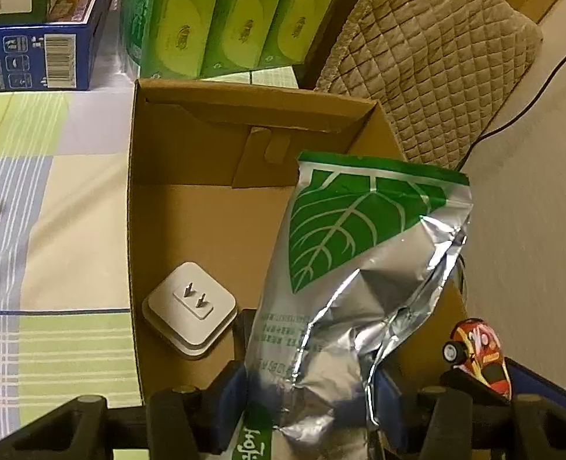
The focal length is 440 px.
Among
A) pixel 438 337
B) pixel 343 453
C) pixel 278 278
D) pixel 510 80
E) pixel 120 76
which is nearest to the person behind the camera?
pixel 343 453

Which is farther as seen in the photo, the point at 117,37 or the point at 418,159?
the point at 418,159

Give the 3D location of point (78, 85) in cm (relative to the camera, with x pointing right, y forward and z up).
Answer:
(-23.6, 44.3, 16.9)

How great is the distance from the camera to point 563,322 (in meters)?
0.660

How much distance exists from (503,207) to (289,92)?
0.639 m

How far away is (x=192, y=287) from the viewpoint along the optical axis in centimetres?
33.8

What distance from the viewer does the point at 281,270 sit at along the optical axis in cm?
15.3

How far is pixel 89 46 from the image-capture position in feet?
1.340

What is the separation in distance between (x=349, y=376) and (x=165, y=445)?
0.237 feet

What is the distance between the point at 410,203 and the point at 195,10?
0.387 meters

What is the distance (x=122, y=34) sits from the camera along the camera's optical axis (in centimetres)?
46.3

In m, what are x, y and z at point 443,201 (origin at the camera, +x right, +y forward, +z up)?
(0.056, 0.146, 0.011)

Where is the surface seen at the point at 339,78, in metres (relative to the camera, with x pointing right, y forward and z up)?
(0.087, 0.663, 0.242)

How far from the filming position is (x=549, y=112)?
0.683 m

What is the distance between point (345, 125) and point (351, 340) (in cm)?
29.0

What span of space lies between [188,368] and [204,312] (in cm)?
4.8

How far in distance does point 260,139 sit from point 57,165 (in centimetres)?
20.7

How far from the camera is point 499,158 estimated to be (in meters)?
0.807

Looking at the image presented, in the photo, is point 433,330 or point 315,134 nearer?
point 433,330

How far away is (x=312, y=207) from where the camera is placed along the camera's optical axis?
166 millimetres

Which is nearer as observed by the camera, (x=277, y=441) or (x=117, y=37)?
(x=277, y=441)

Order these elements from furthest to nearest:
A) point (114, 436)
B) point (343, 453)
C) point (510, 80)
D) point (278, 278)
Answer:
point (510, 80) > point (278, 278) > point (343, 453) > point (114, 436)

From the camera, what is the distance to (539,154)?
714 mm
